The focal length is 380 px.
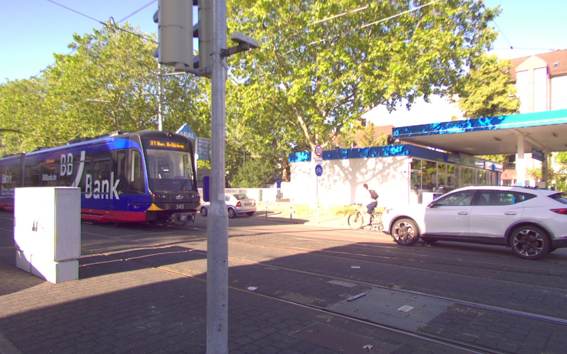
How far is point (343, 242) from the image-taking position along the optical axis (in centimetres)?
994

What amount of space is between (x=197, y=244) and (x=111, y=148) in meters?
6.16

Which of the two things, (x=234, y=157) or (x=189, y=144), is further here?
(x=234, y=157)

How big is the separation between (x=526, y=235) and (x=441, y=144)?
2101 centimetres

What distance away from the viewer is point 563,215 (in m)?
7.37

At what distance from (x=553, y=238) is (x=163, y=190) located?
1021 cm

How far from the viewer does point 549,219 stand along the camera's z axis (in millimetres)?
7490

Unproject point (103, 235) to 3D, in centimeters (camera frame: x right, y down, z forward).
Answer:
(-561, 177, 1179)

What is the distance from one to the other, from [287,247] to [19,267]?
528 cm

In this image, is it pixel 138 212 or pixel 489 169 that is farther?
pixel 489 169

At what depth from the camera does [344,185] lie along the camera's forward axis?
26.7 metres

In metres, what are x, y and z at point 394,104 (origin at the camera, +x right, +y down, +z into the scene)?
(6.30, -3.99, 21.70)

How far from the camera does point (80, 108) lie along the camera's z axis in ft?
111

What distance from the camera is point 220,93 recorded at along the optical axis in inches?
111

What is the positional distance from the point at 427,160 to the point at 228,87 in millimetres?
25453

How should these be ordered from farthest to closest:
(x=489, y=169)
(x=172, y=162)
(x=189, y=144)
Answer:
1. (x=489, y=169)
2. (x=172, y=162)
3. (x=189, y=144)

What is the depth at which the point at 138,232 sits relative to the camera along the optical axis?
12.5m

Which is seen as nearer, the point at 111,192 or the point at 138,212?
the point at 138,212

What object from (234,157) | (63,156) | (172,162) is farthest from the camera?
(234,157)

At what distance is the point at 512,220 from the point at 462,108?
51396mm

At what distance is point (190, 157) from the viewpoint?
14.3m

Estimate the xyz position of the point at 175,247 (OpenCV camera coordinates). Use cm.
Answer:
(-258, 164, 901)

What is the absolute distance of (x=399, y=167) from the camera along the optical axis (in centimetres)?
2403
